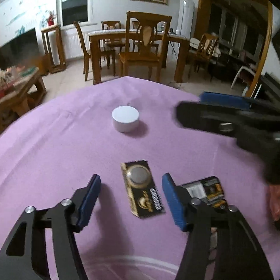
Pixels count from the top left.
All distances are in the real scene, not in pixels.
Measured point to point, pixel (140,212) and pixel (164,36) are 1.522 m apart.
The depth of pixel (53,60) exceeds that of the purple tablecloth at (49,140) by 2.078 m.
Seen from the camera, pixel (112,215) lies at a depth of 0.110 m.
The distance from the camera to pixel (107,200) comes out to 0.120 m.
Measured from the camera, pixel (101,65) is 2.366 m away.
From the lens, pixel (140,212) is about 0.114 m away.
